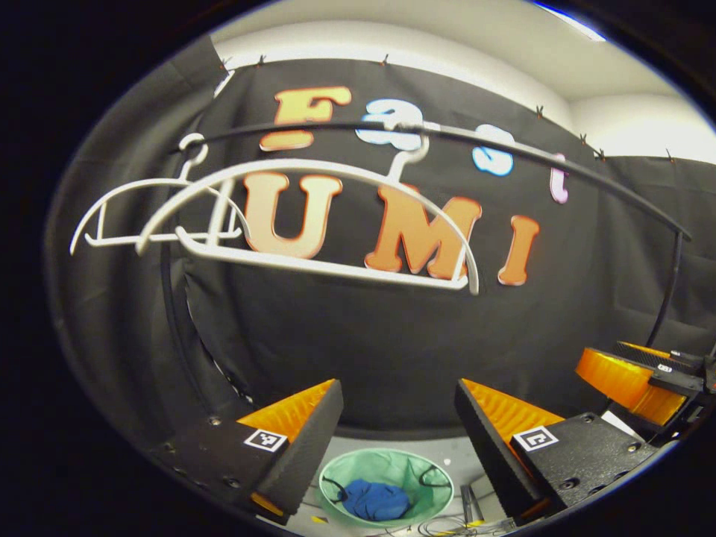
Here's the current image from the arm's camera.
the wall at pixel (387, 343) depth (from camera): 32.1 in
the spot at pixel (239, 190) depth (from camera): 25.9 in
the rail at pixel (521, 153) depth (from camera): 7.1 in
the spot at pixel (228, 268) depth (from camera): 29.9 in
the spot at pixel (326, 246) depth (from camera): 29.0 in
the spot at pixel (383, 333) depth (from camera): 31.8 in
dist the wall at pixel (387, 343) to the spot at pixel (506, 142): 30.9 in
